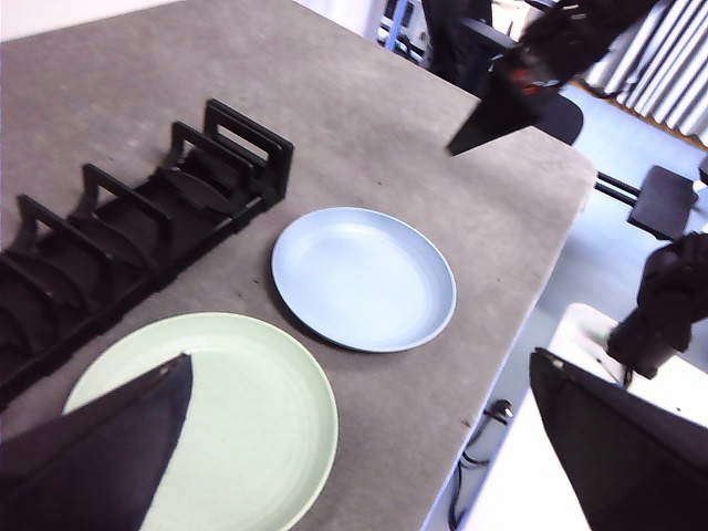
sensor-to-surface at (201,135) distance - 53.6 centimeters
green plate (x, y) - (220,415)
